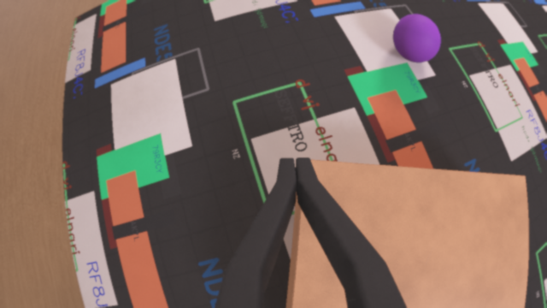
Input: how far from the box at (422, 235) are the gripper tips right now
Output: about 12.6 cm
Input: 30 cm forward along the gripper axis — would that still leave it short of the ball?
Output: nope
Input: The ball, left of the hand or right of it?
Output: right
